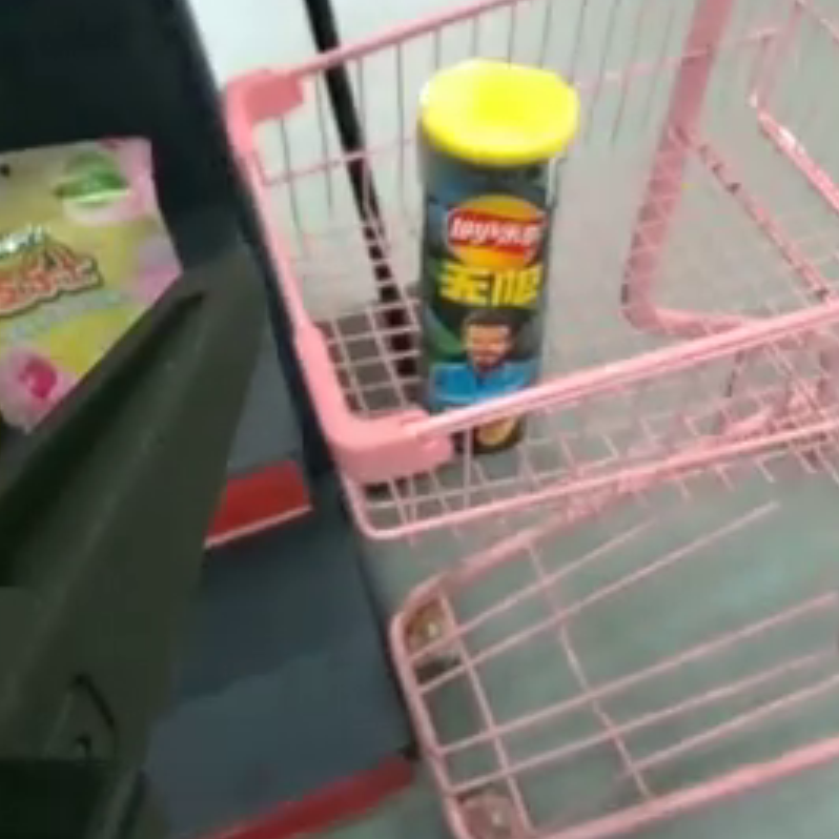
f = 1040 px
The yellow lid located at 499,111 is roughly 6.7cm across.
